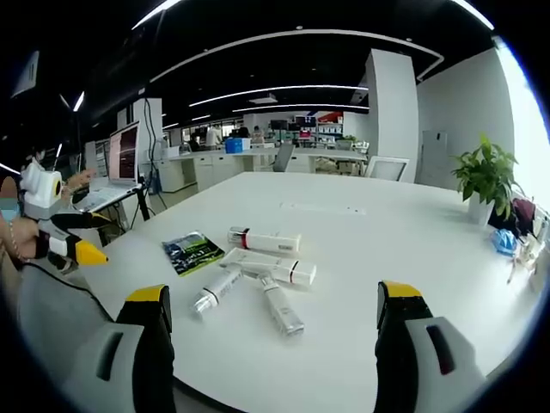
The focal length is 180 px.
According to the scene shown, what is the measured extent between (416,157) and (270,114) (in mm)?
4797

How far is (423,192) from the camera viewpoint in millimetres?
759

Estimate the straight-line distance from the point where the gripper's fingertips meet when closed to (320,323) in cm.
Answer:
15.3

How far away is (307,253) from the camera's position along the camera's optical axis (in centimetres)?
37.9

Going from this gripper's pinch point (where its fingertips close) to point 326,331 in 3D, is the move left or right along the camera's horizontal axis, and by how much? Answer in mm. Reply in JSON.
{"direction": "right", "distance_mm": 62}

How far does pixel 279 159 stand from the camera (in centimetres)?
223.5

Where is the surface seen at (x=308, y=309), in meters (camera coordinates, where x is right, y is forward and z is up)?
(0.054, 0.242, -0.158)

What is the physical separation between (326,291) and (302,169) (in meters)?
2.277

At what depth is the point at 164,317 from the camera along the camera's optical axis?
72 millimetres

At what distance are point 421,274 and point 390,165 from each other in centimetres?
104.2

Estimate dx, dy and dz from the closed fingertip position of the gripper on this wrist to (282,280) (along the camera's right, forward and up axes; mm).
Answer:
(5, 171, -74)

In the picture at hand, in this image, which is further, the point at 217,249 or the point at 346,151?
the point at 346,151

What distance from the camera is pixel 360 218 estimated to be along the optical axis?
0.522m

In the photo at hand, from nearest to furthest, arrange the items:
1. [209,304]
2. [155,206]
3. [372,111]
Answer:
[209,304] < [372,111] < [155,206]

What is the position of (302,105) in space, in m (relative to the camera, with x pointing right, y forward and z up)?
(0.989, 5.277, 3.339)

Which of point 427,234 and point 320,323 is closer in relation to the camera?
point 320,323

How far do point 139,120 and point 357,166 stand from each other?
157.60 inches

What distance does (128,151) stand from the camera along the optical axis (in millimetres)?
499

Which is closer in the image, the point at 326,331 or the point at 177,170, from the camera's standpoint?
the point at 326,331

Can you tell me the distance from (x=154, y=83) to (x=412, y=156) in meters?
5.293

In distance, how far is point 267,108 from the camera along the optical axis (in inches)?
216.18

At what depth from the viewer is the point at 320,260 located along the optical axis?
1.158 ft

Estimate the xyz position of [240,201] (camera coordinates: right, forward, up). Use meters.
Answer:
(-0.128, 0.697, 0.018)

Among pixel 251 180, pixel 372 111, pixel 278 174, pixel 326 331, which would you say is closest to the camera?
pixel 326 331

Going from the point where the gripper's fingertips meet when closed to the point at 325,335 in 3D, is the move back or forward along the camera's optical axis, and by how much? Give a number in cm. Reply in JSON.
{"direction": "forward", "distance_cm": 6.6}

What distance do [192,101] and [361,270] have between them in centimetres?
607.4

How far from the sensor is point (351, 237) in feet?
1.395
